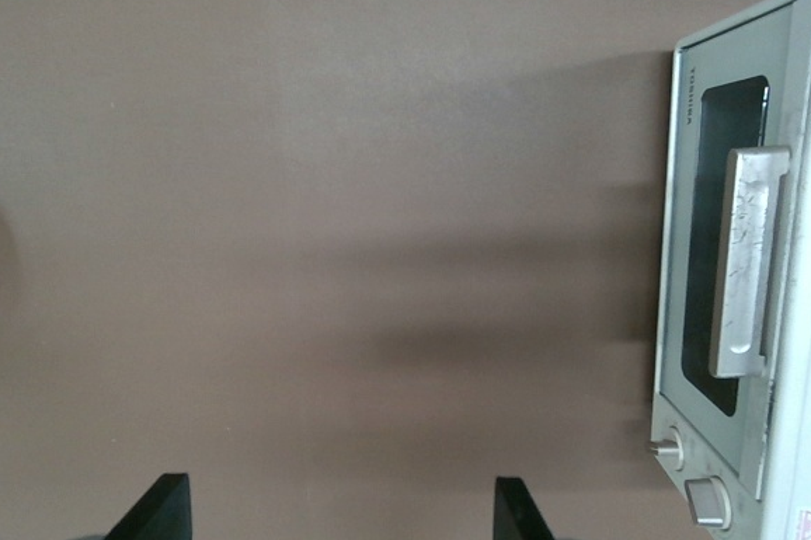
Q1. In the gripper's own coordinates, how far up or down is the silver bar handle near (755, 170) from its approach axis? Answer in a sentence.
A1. In the gripper frame, the vertical correction needed to align with the silver bar handle near (755, 170) is 10.2 cm up.

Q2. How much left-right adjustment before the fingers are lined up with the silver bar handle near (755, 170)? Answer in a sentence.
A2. Centering the tool tip on the silver bar handle near (755, 170) calls for a sideways translation of 21.1 cm to the right.

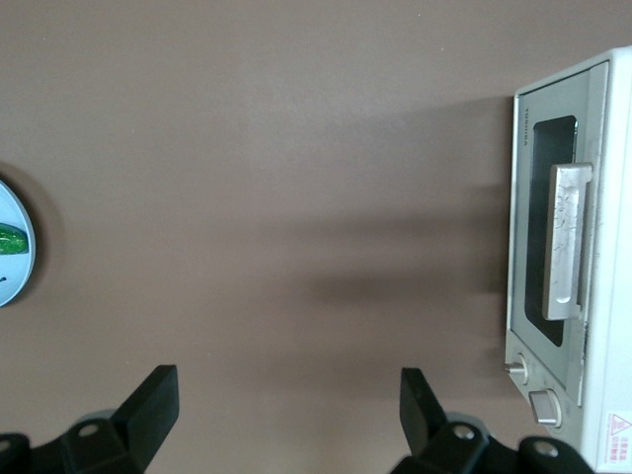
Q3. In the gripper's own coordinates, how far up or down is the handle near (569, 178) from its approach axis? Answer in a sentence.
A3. In the gripper frame, the vertical correction needed to align with the handle near (569, 178) is 8.1 cm up.

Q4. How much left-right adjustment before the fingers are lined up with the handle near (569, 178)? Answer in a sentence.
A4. Centering the tool tip on the handle near (569, 178) calls for a sideways translation of 21.0 cm to the right.

